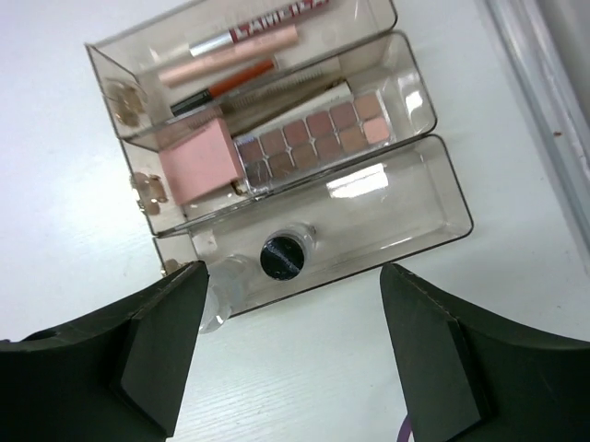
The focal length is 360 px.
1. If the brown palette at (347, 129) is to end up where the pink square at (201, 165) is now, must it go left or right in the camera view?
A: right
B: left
B: left
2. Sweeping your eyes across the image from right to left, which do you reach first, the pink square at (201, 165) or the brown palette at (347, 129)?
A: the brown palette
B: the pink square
A: the brown palette
